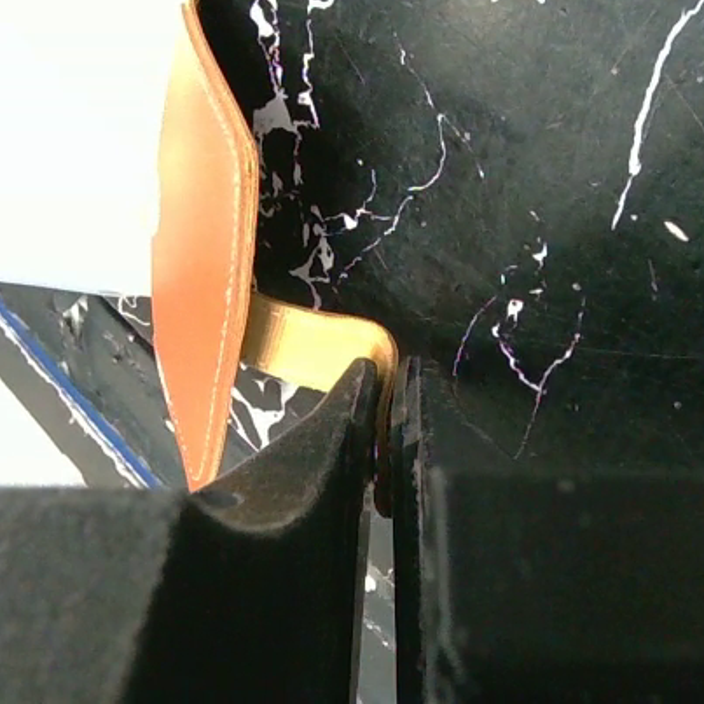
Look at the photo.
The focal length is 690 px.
side shift to align with the card holder at (210,320) (mm) ... 37 left
the card holder at (210,320) depth estimate (mm) ... 143
